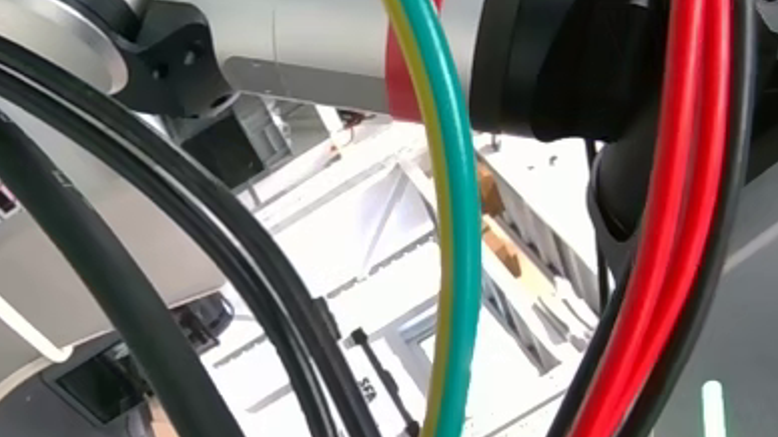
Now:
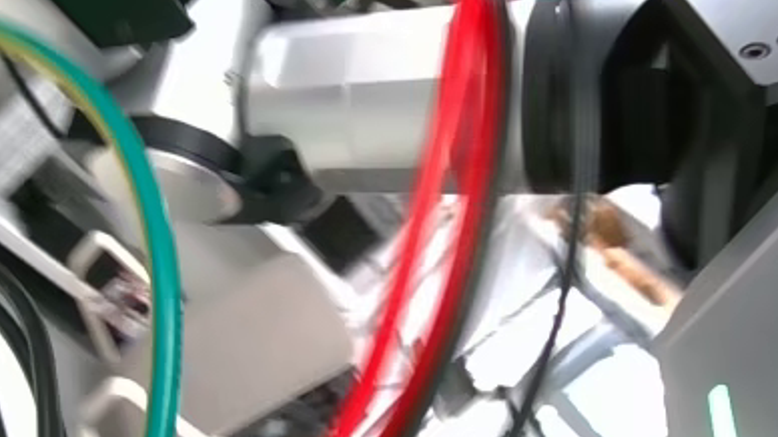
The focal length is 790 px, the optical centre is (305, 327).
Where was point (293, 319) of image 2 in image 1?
[166, 235]
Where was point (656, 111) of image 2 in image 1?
[628, 56]
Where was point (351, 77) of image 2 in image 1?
out of view
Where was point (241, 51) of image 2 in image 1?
out of view
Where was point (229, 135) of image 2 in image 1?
out of view
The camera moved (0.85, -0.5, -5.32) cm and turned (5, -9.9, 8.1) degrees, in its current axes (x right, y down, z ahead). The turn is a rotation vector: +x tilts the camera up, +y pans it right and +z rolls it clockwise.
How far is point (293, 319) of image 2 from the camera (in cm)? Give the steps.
Match in image 1: (166, 235)
Lens distortion: small
Corrected for the turn = (166, 235) rotated by (-5, 9.9, -8.1) degrees = (297, 316)
Parallax in x = 297 − 293 = 4 px, too small to triangulate
Depth by eye ≈ 158.5 cm
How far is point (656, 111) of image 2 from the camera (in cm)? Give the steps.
Match in image 1: (628, 56)
Lens distortion: small
Corrected for the turn = (628, 56) rotated by (-5, 9.9, -8.1) degrees = (747, 57)
Parallax in x = 747 − 656 = 91 px
Pixels from centre = 747 − 305 = 442 px
Depth = (focal length × move right − pixels from centre × move ahead) / parallax = (790 × 0.85 − 442 × (-5.32)) / 91 = (671.5 − (-2351.44)) / 91 = 3022.94 / 91 = 33.2 cm
